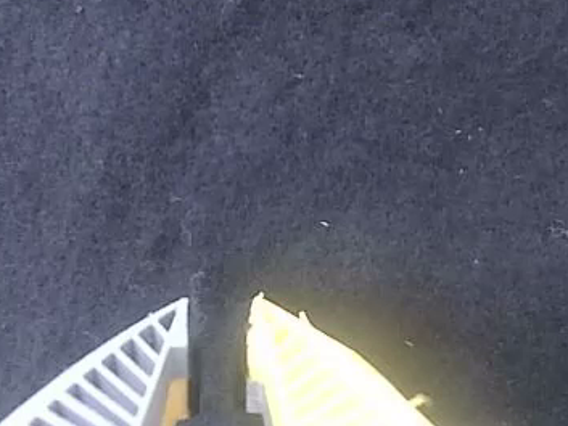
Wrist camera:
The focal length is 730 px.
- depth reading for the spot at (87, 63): 0.159 m
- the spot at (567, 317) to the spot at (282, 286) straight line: 0.055 m
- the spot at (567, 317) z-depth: 0.142 m
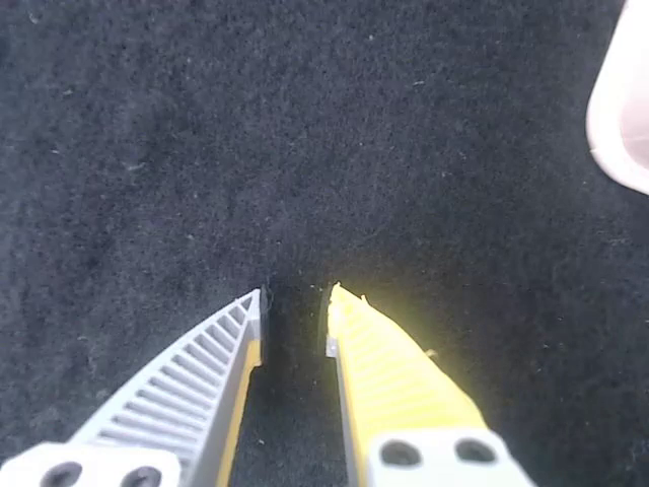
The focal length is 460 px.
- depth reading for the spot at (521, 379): 0.131 m
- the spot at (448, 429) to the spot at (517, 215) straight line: 0.075 m
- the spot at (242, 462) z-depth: 0.126 m
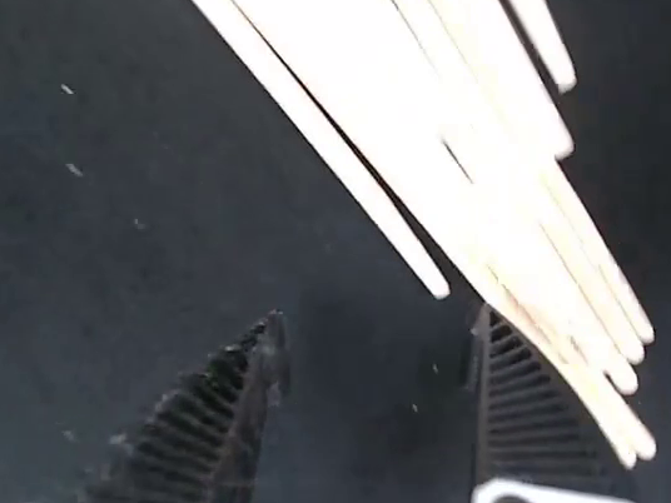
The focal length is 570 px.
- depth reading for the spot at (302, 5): 0.116 m
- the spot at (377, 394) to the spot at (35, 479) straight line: 0.089 m
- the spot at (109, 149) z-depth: 0.121 m
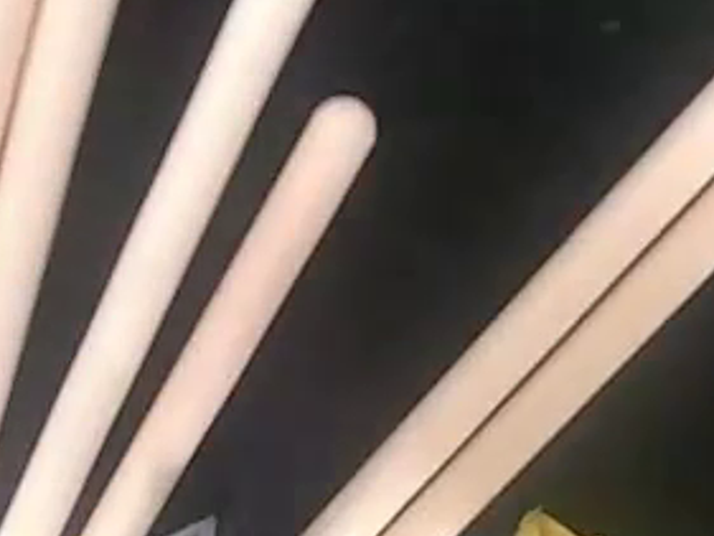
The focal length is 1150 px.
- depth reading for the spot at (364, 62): 0.111 m
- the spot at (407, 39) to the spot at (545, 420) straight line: 0.041 m
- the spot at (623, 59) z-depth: 0.110 m
